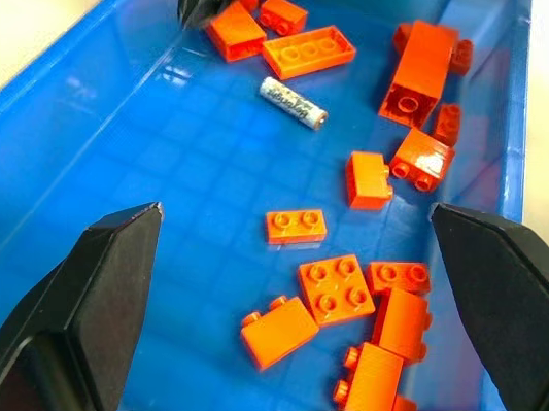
How far is the spot at pixel <510, 277> away from the spot at pixel <516, 41> (m)?
0.221m
Going by depth from the camera, is the spot at pixel <153, 342> the nearer one relative to the spot at pixel <410, 5>? Write 1 for yes and 0 for no.
1
Going by depth from the camera, is the spot at pixel <510, 277> the nearer one relative to the spot at pixel <231, 216>? Write 1 for yes and 0 for no.
1
How far from the spot at pixel <481, 110> is the spot at pixel <78, 189> (m)?
0.227m
The spot at pixel <78, 189> — depth (m)?
0.206m
Where along the depth axis is the spot at pixel <481, 110>, counting from the camera (m)?
0.236m
Is the spot at pixel <516, 41> more than 0.1m from where the picture was taken? Write 1 for yes and 0 for no.
1
